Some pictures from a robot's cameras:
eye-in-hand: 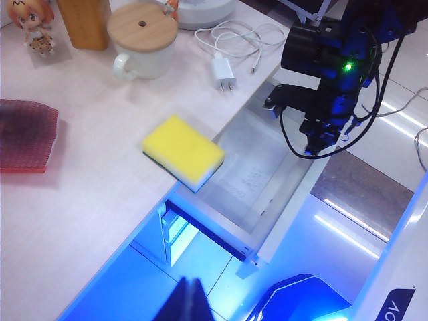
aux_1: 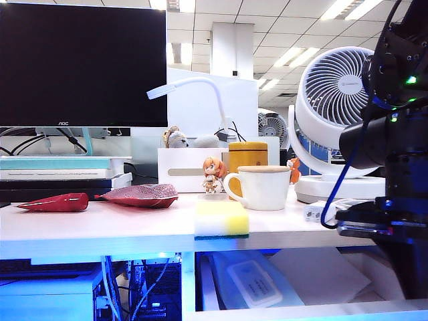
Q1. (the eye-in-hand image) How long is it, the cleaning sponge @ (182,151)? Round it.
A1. 11 centimeters

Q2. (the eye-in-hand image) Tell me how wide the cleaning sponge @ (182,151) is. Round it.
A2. 7 centimeters

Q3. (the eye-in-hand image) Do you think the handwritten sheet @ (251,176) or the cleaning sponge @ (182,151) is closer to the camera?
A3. The cleaning sponge

